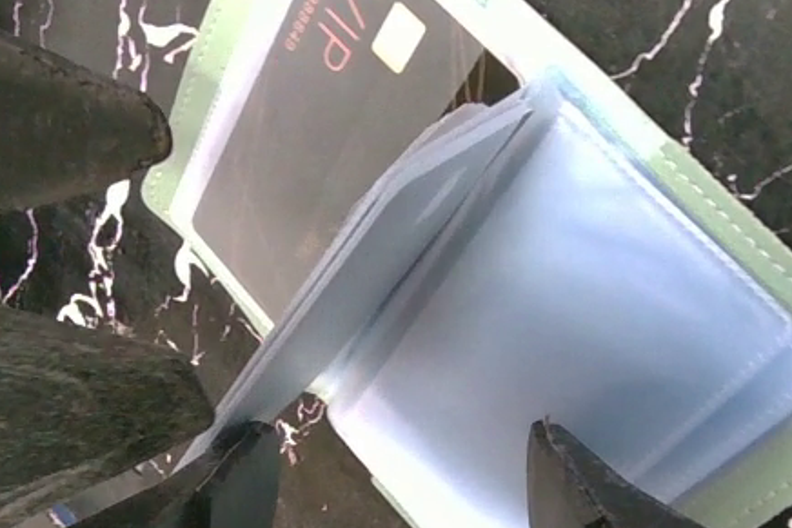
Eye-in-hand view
(1) Could you estimate how far the black credit card is from the fingertips of the gripper?
(a) 3 inches (b) 10 inches (c) 6 inches
Solution: (a) 3 inches
